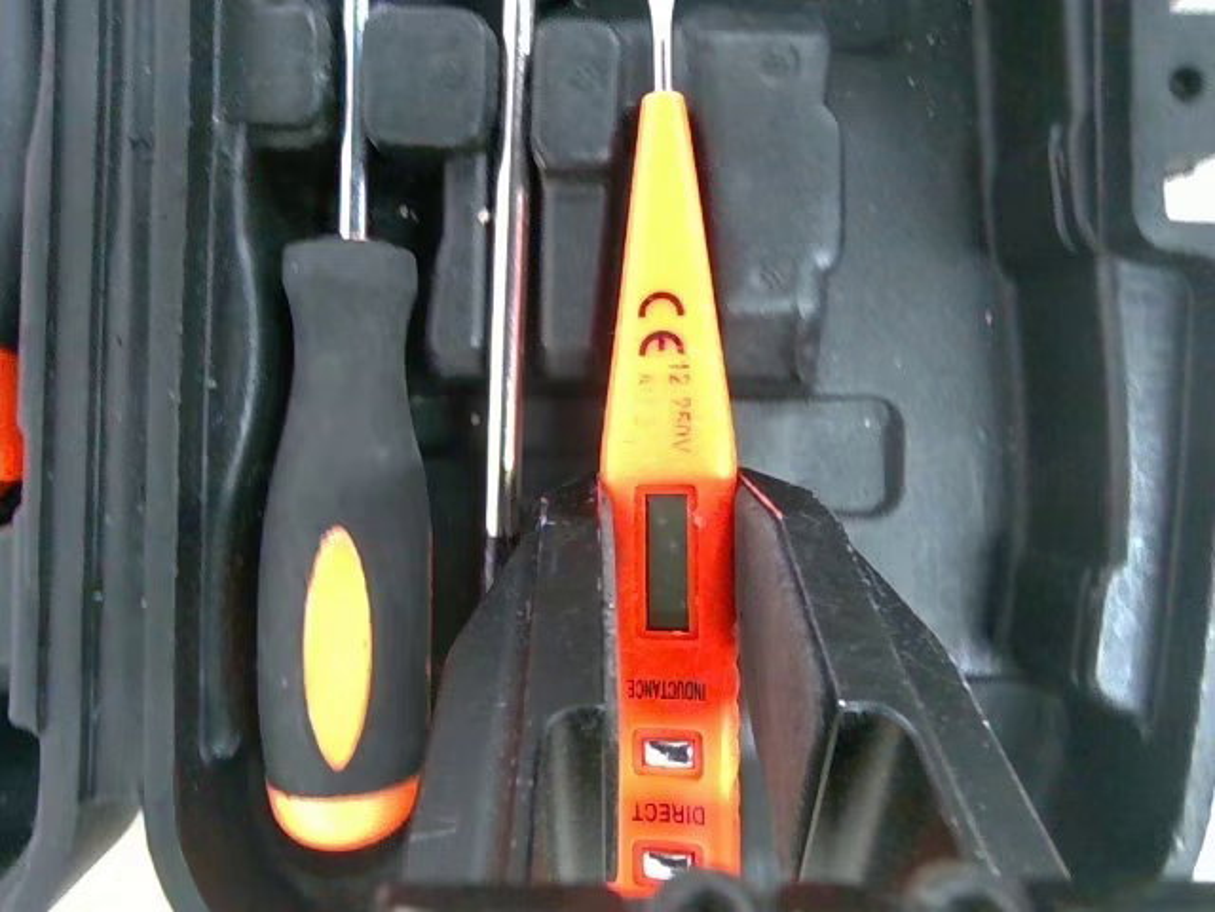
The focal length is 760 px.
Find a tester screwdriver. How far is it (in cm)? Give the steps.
Position in the image: (657, 474)
Endpoints: (598, 494), (735, 493)
Apparent size = √((735 - 598)² + (494 - 493)²) = 137 px
Physical size ≈ 1.7 cm
Distance from the camera = focal length · physical size / apparent size = 760 · 1.7 / 137 = 9.4 cm
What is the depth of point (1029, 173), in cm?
11.2
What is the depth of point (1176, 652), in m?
0.102
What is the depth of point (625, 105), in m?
0.102
